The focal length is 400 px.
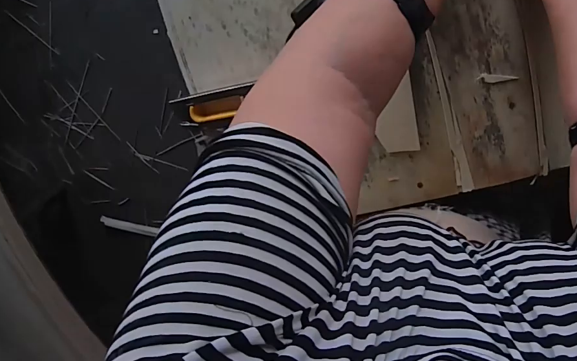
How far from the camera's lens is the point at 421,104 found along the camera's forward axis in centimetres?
48.9

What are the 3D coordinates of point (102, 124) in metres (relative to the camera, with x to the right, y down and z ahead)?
(-0.807, -0.218, 1.554)

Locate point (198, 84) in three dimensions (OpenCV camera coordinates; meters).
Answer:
(-0.139, -0.139, 0.576)

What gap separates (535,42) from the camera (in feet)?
1.344

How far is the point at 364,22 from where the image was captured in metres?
0.263

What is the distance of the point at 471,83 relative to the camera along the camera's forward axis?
45.6 cm

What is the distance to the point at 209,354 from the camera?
0.153 metres

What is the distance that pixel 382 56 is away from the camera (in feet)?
0.885

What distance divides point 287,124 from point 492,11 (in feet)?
1.119

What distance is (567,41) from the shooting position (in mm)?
270

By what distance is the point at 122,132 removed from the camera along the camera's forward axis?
1543mm

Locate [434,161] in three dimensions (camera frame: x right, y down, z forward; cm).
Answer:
(19.9, -2.6, 51.9)

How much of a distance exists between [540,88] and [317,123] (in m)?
0.376

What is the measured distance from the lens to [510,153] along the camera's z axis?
0.476 metres
